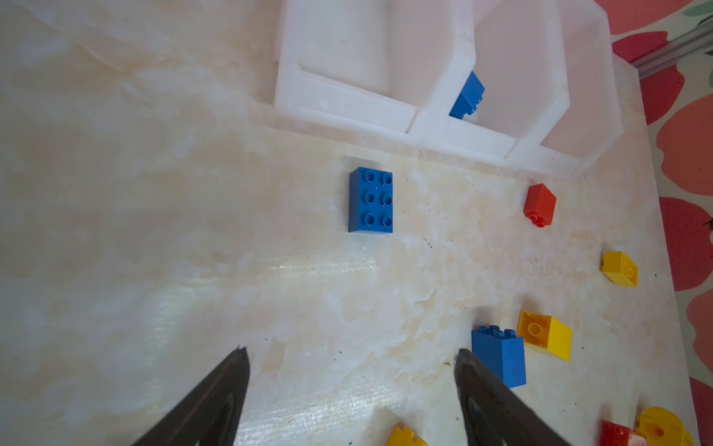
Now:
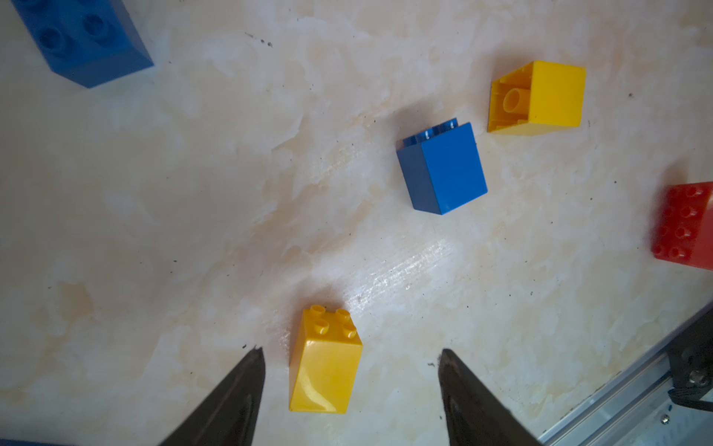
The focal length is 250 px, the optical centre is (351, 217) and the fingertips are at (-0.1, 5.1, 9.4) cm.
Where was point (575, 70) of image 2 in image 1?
[568, 330]
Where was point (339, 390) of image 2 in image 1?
out of view
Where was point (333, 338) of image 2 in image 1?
out of view
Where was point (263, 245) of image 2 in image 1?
[390, 363]
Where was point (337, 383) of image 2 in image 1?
out of view
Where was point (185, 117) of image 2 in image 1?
[382, 266]
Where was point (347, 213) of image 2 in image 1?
[439, 361]
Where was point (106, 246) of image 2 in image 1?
[310, 324]
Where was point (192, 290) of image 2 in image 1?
[339, 379]
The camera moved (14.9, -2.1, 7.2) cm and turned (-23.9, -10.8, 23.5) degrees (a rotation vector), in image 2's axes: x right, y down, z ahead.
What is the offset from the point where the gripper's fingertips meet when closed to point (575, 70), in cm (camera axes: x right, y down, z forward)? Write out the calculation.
Same point in image 1: (568, 330)
Lens distortion: small
Corrected for the turn = (568, 330) rotated by (23.9, 10.8, -23.5) degrees = (671, 111)
Disparity in x = 671 - 575 = 96 px
Pixels from centre = 671 - 351 = 320 px
Depth = (focal length * move right - pixels from centre * move ahead) / disparity = (250 * 14.9 - 320 * 7.2) / 96 = (3725 - 2304) / 96 = 1421 / 96 = 14.8 cm
Right of the camera ≈ 13.3 cm
Down from the camera ≈ -8.2 cm
From the fingertips = (right, down, depth) - fingertips = (13.3, -8.2, 14.8) - (-0.1, 5.1, 9.4) = (13.4, -13.3, 5.4) cm
Between the fingers? no
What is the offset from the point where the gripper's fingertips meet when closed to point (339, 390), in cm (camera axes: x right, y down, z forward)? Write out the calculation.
Same point in image 1: out of view, so can't triangulate
Estimated depth ≈ 13.8 cm
Right of the camera ≈ -0.7 cm
Down from the camera ≈ 8.9 cm
From the fingertips = (right, down, depth) - fingertips = (-0.7, 8.9, 13.8) - (-0.1, 5.1, 9.4) = (-0.6, 3.8, 4.4) cm
Between the fingers? no
